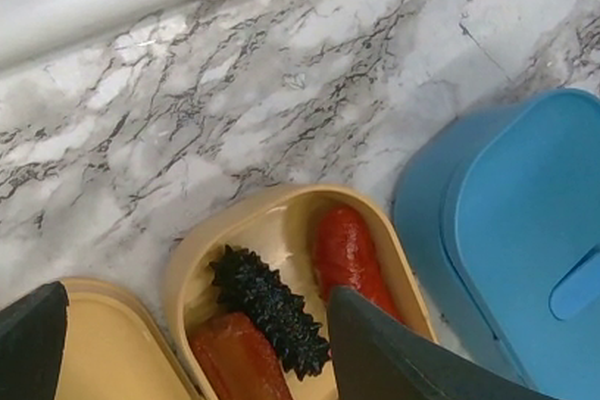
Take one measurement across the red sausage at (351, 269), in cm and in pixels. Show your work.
True size: about 2.7 cm
Opposite edges: (320, 281), (377, 260)
Apparent size = sqrt((377 - 320)^2 + (281 - 260)^2) = 61 px
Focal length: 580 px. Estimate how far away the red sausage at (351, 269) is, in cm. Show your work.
Depth = focal length * true size / apparent size = 580 * 2.7 / 61 = 25.7 cm
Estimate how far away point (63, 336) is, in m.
0.147
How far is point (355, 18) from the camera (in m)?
0.276
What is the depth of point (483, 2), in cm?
29.6
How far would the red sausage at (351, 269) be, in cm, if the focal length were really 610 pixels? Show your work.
Depth = focal length * true size / apparent size = 610 * 2.7 / 61 = 27.0 cm
